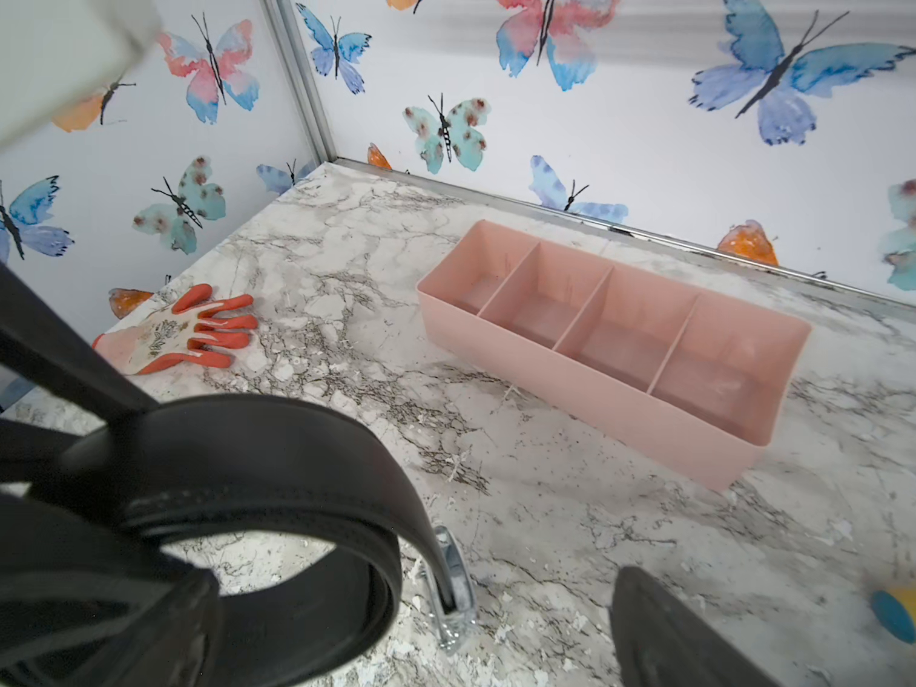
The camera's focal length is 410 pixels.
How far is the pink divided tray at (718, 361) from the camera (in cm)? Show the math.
Real span ≈ 13.6 cm
Edges: (574, 415), (629, 266)
Span in the image = √((629 − 574)² + (415 − 266)²) = 159 px
Distance = focal length × real span / span in the image = 410 × 13.6 / 159 = 35.1 cm
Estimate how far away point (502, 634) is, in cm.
28.0
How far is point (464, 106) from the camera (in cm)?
54.9
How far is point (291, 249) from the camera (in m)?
0.598
